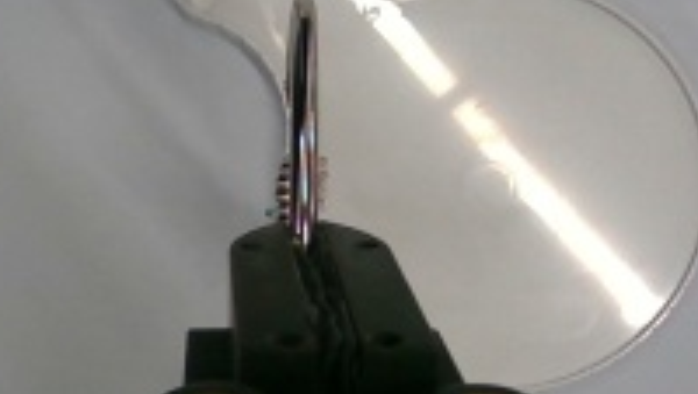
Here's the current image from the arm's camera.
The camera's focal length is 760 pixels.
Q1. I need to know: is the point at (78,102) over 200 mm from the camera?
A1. Yep.

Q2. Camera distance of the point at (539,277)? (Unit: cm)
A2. 32.4 cm.

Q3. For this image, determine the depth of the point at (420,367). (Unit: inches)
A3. 3.2 in.

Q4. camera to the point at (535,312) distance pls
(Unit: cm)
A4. 32.3 cm.

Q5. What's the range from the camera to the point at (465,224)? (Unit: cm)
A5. 32.4 cm.

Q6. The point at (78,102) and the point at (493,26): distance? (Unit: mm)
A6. 182 mm.

